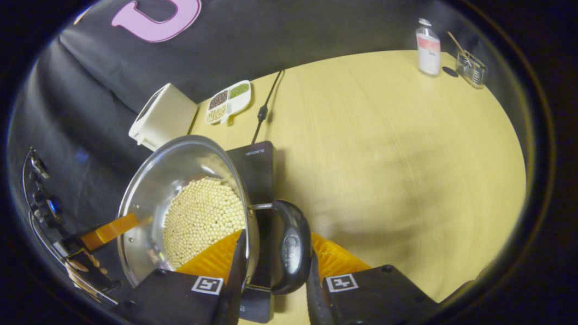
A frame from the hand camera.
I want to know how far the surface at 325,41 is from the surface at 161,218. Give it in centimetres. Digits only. 62.5
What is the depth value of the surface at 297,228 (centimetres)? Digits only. 10.2
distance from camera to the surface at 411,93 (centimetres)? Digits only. 29.1
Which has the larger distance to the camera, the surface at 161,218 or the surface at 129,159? surface at 129,159
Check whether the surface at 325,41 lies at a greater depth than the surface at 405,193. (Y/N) Y
